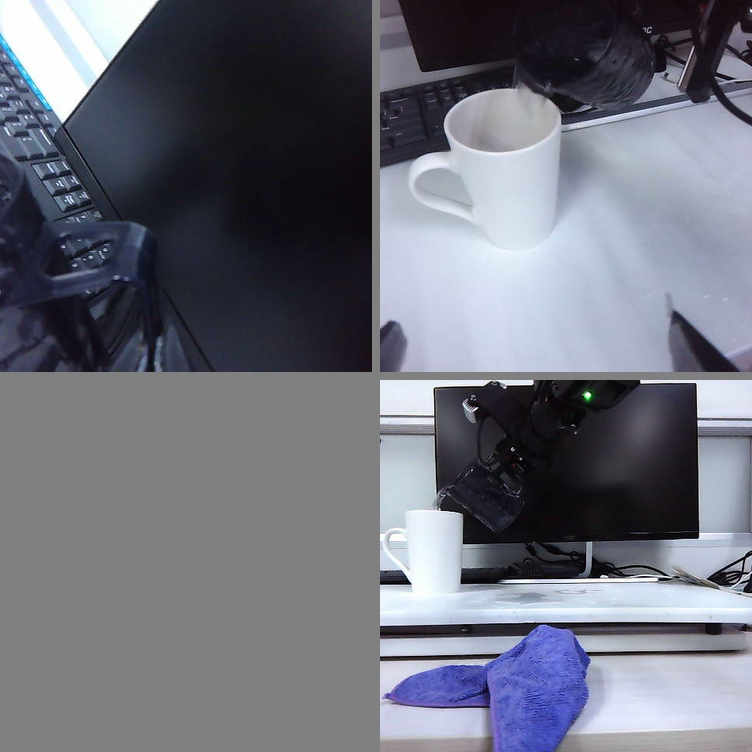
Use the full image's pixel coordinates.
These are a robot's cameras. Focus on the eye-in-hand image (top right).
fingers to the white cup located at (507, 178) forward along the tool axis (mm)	158
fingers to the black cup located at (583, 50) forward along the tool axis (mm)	175
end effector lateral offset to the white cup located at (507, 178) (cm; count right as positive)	-4
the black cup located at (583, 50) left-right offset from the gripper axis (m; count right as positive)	+0.02
